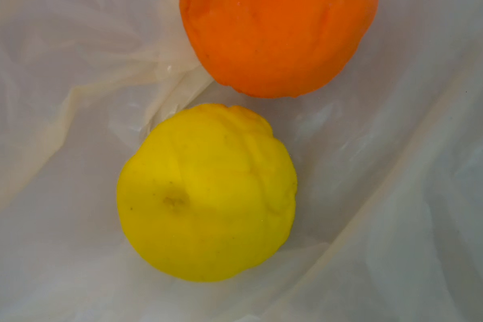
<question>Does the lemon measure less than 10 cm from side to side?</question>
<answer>yep</answer>
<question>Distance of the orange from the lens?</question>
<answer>8.3 cm</answer>
